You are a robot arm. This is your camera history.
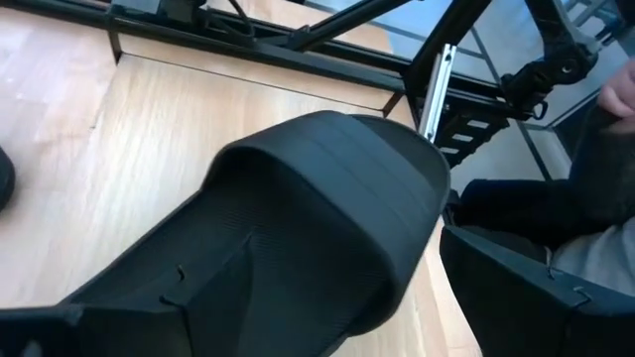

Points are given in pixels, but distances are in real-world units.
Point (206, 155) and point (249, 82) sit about 135 mm from each other.
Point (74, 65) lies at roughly 361 mm from the camera.
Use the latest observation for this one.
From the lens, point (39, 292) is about 249 mm away.
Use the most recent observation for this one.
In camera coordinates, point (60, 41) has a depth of 371 mm.
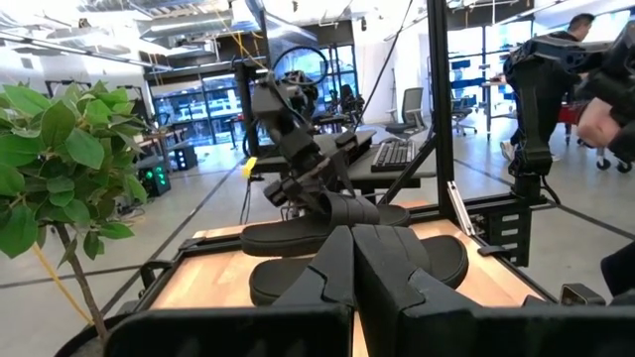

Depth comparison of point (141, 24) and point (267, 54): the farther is point (141, 24).
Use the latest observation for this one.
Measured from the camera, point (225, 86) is 5299 mm away.
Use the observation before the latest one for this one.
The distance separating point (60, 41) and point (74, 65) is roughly 40 mm.
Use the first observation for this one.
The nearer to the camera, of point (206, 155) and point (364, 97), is point (206, 155).
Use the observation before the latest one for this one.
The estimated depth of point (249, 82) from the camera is 438 mm.
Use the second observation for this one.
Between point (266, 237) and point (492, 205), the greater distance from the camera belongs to point (492, 205).
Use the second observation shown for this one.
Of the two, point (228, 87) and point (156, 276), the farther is point (228, 87).
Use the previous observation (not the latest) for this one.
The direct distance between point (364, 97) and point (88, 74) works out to 363 mm.
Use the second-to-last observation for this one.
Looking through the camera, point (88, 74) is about 361 mm away.
